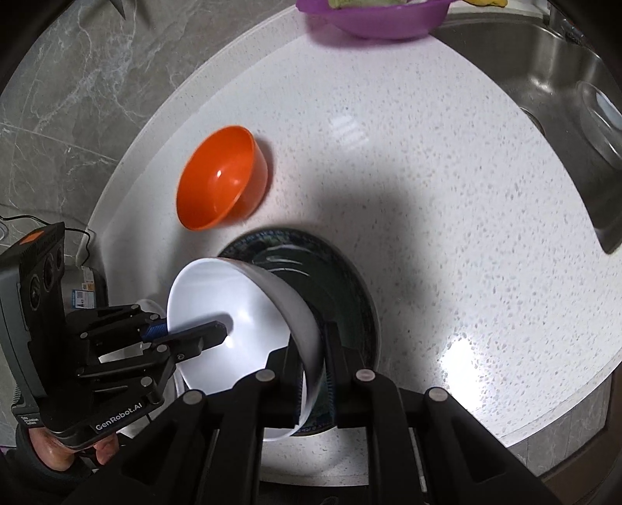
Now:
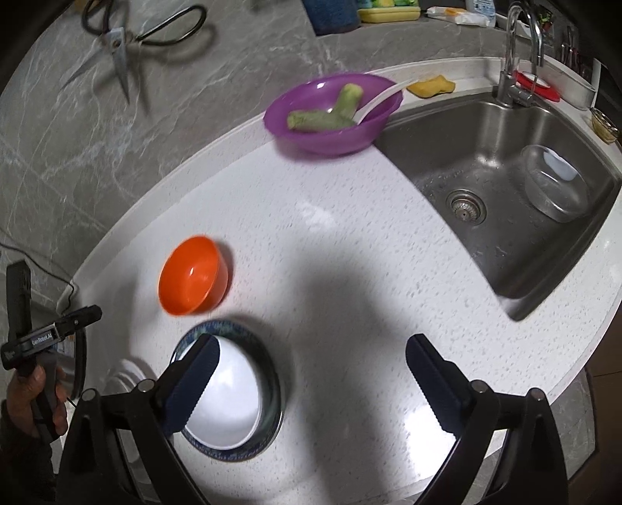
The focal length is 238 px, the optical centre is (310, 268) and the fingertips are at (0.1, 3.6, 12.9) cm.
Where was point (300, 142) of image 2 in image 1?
[347, 21]
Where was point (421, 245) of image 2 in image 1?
[513, 141]
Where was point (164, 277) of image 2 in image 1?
[182, 187]
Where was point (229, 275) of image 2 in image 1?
[270, 172]
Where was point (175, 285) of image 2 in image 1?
[197, 194]
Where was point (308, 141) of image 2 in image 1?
[359, 15]
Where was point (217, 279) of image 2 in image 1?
[252, 178]
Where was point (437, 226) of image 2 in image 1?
[525, 124]
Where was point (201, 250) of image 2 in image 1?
[233, 144]
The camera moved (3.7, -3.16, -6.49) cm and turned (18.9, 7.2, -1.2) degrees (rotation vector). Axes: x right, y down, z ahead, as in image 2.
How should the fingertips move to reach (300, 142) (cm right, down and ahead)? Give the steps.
Match in image 1: (347, 21)
Lens distortion: too large to triangulate
Depth ≈ 29.2 cm
Right of the camera ≈ -1.4 cm
Down from the camera ≈ -17.1 cm
From the fingertips = (right, down, depth) − fingertips = (-1.4, -17.1, 29.2) − (0.1, 3.6, 12.9) = (-1.5, -20.7, 16.3) cm
Between the fingers? no
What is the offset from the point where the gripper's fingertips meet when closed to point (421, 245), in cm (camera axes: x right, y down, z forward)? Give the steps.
Match in image 1: (513, 141)
Lens distortion: too large to triangulate
Depth ≈ 24.2 cm
Right of the camera ≈ 12.3 cm
Down from the camera ≈ -2.5 cm
From the fingertips = (right, down, depth) − fingertips = (12.3, -2.5, 24.2) − (0.1, 3.6, 12.9) = (12.2, -6.1, 11.3) cm
Between the fingers? no
